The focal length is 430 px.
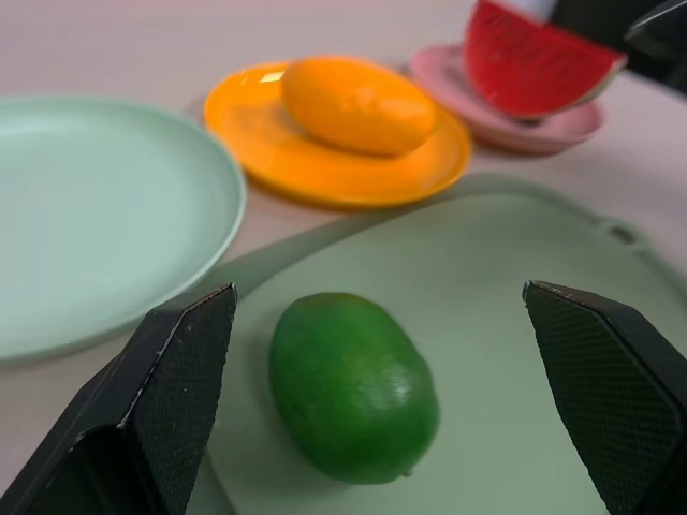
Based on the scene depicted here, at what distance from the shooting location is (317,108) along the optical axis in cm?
29.6

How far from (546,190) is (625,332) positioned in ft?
0.93

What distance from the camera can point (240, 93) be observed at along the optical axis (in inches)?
12.88

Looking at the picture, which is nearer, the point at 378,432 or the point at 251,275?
the point at 378,432

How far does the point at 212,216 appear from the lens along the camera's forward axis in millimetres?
237

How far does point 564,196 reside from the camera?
318 millimetres

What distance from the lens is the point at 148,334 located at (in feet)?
0.23

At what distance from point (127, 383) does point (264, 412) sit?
0.12 metres

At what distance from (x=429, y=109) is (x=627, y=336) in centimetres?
26.6

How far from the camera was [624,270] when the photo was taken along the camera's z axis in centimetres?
26.7

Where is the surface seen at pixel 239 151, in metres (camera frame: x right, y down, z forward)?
(-0.067, -0.070, 0.273)

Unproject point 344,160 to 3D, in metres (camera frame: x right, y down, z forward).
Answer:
(0.000, -0.070, 0.299)

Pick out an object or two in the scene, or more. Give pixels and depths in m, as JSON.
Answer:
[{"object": "green lime", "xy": [352, 386], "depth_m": 0.140}]

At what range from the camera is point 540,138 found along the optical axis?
34.7cm

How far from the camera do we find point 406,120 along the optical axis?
0.30 m

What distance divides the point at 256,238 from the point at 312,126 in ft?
0.36

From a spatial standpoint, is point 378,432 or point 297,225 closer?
point 378,432

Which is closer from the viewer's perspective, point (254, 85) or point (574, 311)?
point (574, 311)
